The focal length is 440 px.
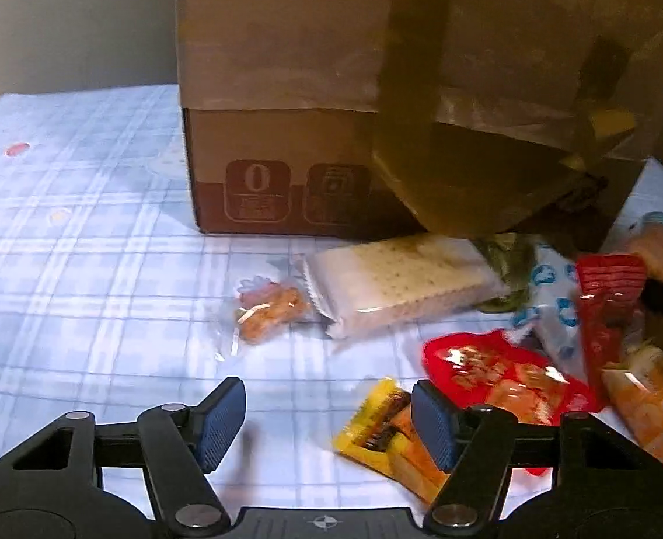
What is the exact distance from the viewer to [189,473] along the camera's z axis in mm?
70

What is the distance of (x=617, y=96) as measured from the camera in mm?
192

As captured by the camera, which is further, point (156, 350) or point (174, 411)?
point (156, 350)

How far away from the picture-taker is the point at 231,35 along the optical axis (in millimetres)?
168

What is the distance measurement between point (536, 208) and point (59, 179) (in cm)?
33.8

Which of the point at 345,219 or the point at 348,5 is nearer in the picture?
the point at 348,5

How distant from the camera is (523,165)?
212 millimetres

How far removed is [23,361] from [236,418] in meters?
0.138

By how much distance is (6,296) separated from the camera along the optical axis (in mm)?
203

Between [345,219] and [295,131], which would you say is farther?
[345,219]

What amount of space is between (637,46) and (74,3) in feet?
3.777

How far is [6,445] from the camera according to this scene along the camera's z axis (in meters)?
0.142

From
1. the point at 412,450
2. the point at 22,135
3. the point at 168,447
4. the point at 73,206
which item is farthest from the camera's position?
the point at 22,135

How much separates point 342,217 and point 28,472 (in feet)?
0.689

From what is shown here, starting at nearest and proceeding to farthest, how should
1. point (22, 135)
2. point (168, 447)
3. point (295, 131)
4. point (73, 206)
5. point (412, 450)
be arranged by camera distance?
1. point (168, 447)
2. point (412, 450)
3. point (295, 131)
4. point (73, 206)
5. point (22, 135)

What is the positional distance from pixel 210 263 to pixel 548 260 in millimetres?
188

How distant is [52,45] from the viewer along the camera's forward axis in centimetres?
80.1

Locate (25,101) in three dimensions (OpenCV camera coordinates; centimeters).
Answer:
(-37.8, -21.1, 41.2)

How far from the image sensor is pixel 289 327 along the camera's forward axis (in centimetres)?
21.0

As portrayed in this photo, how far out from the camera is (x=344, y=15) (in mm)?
165

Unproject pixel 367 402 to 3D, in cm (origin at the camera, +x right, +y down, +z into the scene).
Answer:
(1.5, 5.6, 17.9)

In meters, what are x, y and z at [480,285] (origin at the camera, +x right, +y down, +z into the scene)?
(0.081, 0.008, 0.227)

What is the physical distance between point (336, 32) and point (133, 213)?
0.177m
